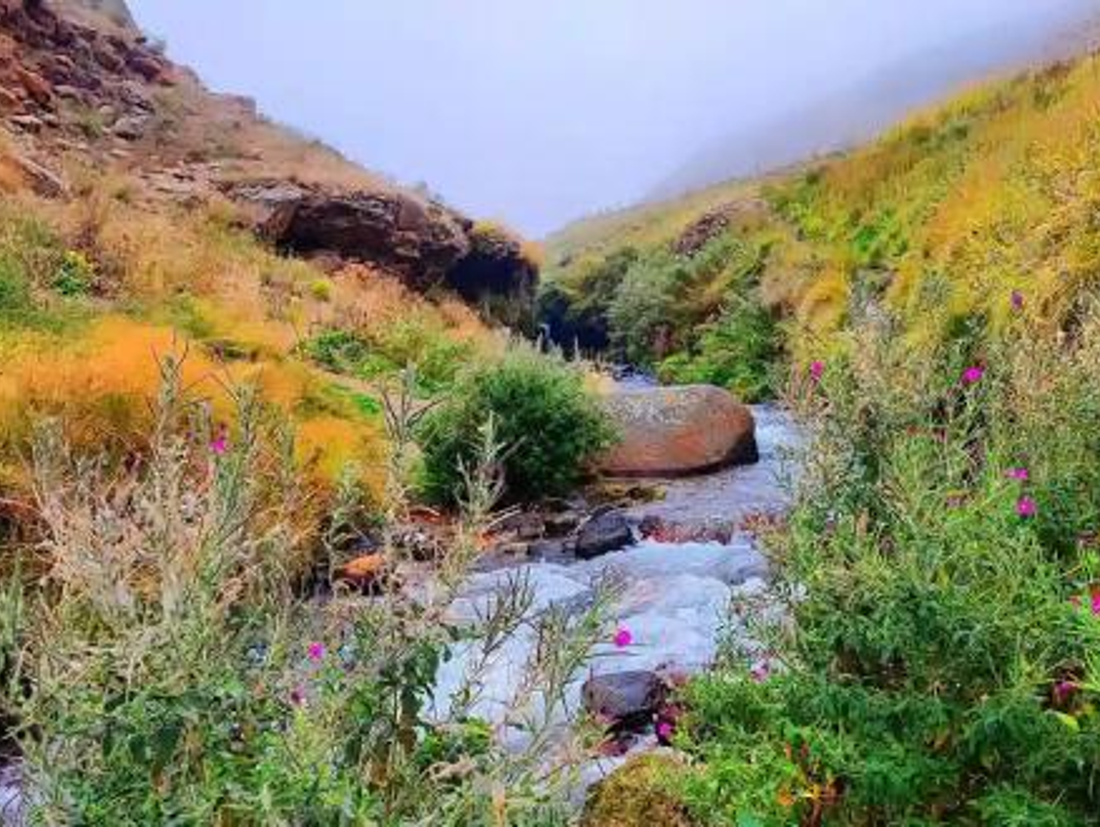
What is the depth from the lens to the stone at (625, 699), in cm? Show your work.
Edges: (582, 698), (666, 698)
Physical size parallel to the image plane ≈ 34.3 cm
Apparent size = 666 − 582 = 84 px
Focal length ≈ 1080 px
Distance = focal length × physical size / apparent size = 1080 × 34.3 / 84 = 441.0 cm
